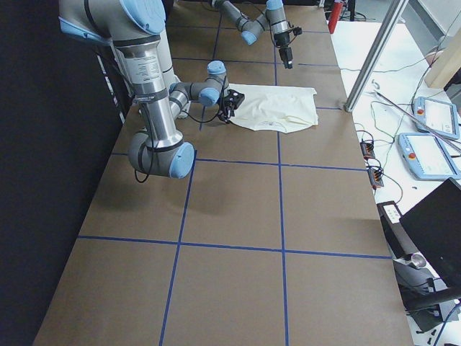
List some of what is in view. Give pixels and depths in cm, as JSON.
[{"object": "cream long-sleeve cat shirt", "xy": [283, 109], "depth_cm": 144.9}, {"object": "aluminium frame post", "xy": [386, 31], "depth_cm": 107.1}, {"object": "long reacher grabber tool", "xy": [441, 137], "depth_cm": 142.4}, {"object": "black monitor", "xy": [434, 223], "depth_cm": 86.1}, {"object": "silver metal cup", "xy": [418, 260], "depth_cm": 106.2}, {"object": "red cylinder", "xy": [336, 11], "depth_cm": 195.9}]
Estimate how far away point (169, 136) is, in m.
0.79
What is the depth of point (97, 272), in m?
0.96
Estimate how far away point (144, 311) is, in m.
0.89
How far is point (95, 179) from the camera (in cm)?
121.5
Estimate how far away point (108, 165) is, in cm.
123.4
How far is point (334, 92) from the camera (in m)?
1.53
